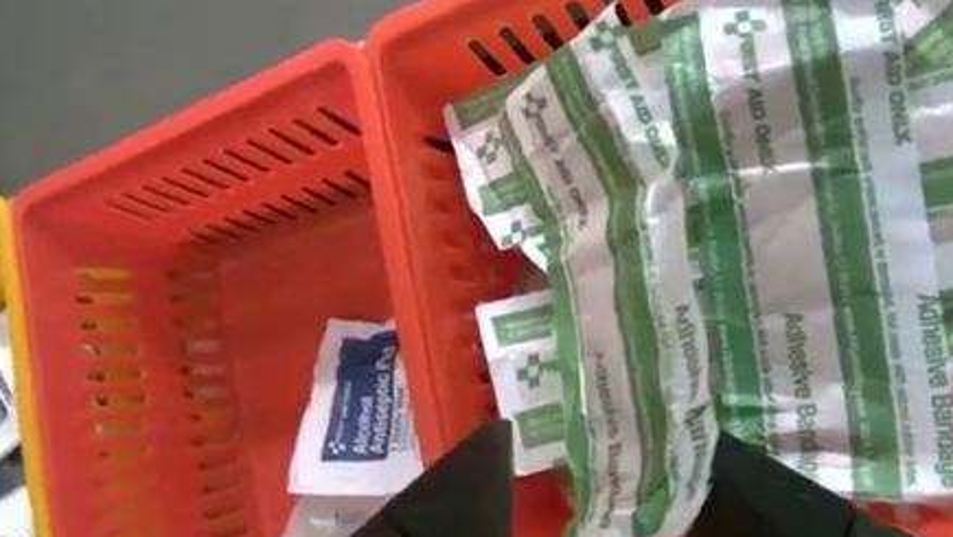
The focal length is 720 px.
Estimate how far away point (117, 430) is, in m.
0.18
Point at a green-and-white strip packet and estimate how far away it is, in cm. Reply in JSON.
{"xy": [809, 226], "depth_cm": 11.3}
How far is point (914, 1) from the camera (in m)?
0.10
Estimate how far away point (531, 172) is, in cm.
13.4
